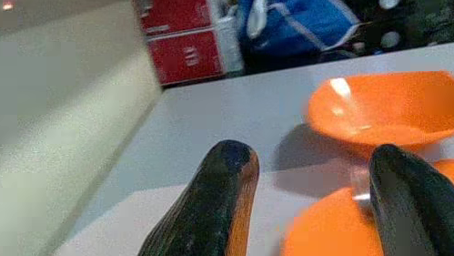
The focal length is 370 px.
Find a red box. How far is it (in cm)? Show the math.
Pixel: (185, 56)
Edge pixels: (154, 61), (218, 51)
Size in pixels = sqrt((218 - 154)^2 + (61 - 51)^2) = 65 px
Real size ≈ 14.3 cm
Distance from the camera = focal length * real size / size in pixels = 370 * 14.3 / 65 = 81.4 cm
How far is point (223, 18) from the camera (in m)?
0.809
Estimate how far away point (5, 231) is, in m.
0.352
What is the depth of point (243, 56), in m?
0.862
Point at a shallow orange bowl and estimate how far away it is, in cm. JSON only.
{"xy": [409, 110], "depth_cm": 45.6}
